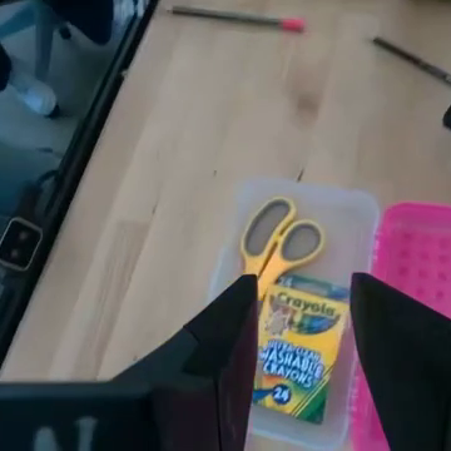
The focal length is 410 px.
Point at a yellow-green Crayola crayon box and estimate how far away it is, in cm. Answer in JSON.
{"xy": [305, 315], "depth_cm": 34.0}
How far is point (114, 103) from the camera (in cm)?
47.2
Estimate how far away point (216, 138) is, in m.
0.45
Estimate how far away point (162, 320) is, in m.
0.38
